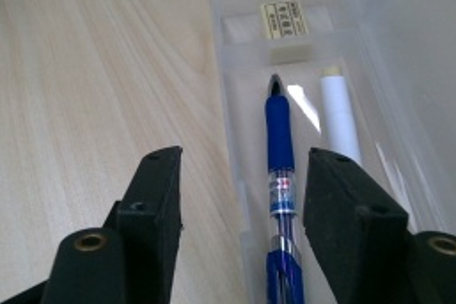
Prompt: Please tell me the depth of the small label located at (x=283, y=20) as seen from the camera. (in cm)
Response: about 20.7cm

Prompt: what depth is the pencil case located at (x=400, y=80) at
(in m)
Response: about 0.169m

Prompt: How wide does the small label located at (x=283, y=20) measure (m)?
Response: about 0.022m

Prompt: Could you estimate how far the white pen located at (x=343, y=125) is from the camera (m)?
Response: about 0.173m

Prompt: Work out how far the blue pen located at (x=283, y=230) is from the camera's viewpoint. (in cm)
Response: about 15.4cm

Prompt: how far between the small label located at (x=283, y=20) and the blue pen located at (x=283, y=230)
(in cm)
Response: about 11.4cm

